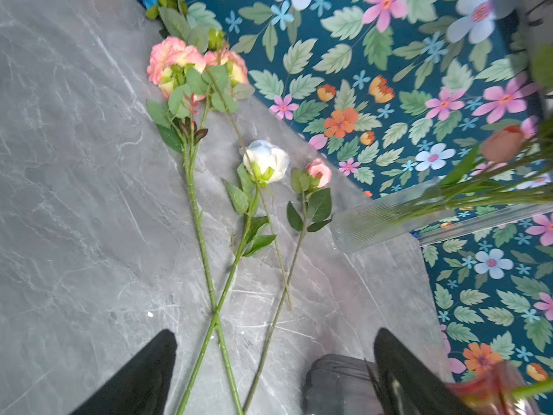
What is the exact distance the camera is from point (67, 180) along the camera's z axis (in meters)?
0.219

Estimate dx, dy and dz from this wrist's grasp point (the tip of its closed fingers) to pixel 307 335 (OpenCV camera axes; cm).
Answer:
(4.5, 12.8, 24.8)

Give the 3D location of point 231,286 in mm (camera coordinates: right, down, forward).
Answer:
(-56, 92, 290)

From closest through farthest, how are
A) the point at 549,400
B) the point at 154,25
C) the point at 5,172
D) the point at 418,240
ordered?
the point at 5,172
the point at 154,25
the point at 549,400
the point at 418,240

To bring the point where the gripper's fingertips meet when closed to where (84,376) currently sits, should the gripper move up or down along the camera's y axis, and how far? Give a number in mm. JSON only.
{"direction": "down", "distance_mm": 72}

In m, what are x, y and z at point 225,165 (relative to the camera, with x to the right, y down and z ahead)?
(-0.078, -0.060, 0.358)

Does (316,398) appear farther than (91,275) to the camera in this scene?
Yes

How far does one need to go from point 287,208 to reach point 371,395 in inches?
10.53

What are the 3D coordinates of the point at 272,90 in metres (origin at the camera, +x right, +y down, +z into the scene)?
(-0.008, -0.229, 0.484)

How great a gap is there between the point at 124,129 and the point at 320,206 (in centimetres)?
30.7

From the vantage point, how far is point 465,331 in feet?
2.321

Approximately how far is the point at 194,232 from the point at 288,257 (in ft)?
0.522

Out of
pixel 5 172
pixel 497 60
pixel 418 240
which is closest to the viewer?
pixel 5 172

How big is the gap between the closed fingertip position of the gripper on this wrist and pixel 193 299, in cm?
18.9

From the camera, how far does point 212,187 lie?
0.325 metres

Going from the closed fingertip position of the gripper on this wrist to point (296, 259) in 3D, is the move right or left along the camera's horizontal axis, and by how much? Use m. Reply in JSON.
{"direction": "right", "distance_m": 0.029}

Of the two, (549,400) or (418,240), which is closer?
(549,400)

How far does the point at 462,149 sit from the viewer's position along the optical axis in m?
0.559

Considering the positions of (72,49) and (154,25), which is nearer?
(72,49)

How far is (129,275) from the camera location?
0.733ft

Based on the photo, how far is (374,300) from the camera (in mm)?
502

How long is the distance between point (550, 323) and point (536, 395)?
693 millimetres

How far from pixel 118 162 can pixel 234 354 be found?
0.783 ft

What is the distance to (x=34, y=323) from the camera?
0.173m

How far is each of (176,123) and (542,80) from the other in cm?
41.9

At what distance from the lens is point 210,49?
0.365m

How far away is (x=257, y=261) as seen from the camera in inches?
13.07
